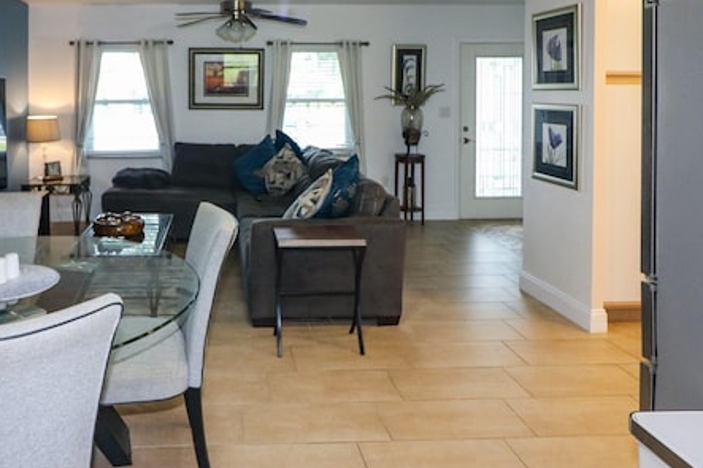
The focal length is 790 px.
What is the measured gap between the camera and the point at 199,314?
272 cm

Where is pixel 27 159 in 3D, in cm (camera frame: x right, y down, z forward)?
(-344, -79, 821)

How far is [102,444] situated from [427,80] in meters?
6.84

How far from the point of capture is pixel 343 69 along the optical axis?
28.9 feet

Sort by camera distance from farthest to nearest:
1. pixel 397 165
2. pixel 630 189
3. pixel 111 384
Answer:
pixel 397 165
pixel 630 189
pixel 111 384

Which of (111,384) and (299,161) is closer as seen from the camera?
(111,384)

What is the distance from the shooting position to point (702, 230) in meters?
1.71

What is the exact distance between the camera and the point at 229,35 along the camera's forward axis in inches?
271

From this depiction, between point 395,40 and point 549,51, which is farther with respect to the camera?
point 395,40

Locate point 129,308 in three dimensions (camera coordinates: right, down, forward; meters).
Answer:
(-0.72, 0.24, 2.54)

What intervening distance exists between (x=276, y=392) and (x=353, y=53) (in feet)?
18.8

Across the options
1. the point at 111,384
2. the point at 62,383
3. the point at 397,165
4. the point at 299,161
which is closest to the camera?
the point at 62,383

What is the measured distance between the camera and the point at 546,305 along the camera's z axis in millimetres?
5473

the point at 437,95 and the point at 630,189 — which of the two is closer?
the point at 630,189

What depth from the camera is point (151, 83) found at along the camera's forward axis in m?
8.43

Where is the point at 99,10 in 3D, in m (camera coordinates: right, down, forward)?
(-2.71, -2.41, 8.34)

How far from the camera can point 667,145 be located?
1.82m

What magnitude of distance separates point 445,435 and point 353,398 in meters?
0.55

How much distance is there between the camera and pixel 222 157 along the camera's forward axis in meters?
8.24

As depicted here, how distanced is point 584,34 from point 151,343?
334cm

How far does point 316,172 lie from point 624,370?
3364 mm

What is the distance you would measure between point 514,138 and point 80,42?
5.00 metres

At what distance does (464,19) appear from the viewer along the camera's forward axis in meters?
9.00
